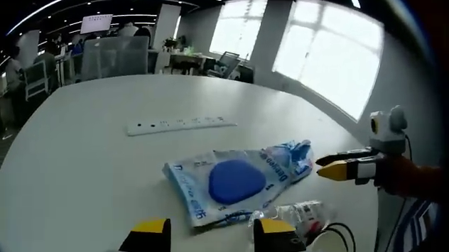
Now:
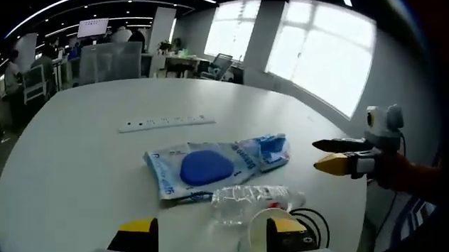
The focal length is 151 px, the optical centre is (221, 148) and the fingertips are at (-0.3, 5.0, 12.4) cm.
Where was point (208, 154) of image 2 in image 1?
[237, 164]
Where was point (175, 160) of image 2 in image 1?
[202, 173]
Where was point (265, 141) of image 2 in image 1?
[294, 149]
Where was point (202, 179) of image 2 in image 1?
[234, 195]
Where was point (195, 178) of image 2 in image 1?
[226, 195]
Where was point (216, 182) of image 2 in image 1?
[249, 199]
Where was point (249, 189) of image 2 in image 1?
[292, 209]
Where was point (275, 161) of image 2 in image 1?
[303, 171]
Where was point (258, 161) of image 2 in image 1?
[289, 172]
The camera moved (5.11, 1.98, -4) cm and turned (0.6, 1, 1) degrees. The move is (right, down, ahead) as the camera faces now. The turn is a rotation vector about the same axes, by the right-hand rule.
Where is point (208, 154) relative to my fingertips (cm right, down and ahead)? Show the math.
In image 1: (237, 164)
Lens distortion: small
Without the rotation = (237, 164) rotated by (-0.6, -1, -1) degrees = (235, 165)
Parallax in x = 235 - 208 = 27 px
Pixels from centre = 235 - 221 = 14 px
Depth = (focal length * move right - pixels from centre * move ahead) / parallax = (151 * 5.11 - 14 * (-4)) / 27 = (771.61 - (-56)) / 27 = 827.61 / 27 = 30.7 cm
Right of the camera = (x - centre x) * depth / focal length = (208 - 221) * 30.7 / 151 = -2.6 cm
Down from the camera = (y - centre y) * depth / focal length = (154 - 148) * 30.7 / 151 = 1.2 cm
Offset = (right, down, depth) - fingertips = (-2.6, 1.2, 30.7) - (-0.3, 5.0, 12.4) = (-2.3, -3.8, 18.3) cm
Between the fingers? no
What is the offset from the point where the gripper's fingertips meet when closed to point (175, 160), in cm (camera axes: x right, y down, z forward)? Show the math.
In image 1: (202, 173)
Lens distortion: small
Without the rotation = (202, 173) rotated by (-0.6, -1, -1) degrees = (200, 175)
Parallax in x = 200 - 175 = 25 px
Pixels from centre = 200 - 221 = -21 px
Depth = (focal length * move right - pixels from centre * move ahead) / parallax = (151 * 5.11 - (-21) * (-4)) / 25 = (771.61 - 84) / 25 = 687.61 / 25 = 27.5 cm
Right of the camera: about -8.6 cm
Down from the camera: about 2.3 cm
Offset = (right, down, depth) - fingertips = (-8.6, 2.3, 27.5) - (-0.3, 5.0, 12.4) = (-8.3, -2.7, 15.1) cm
Between the fingers? no
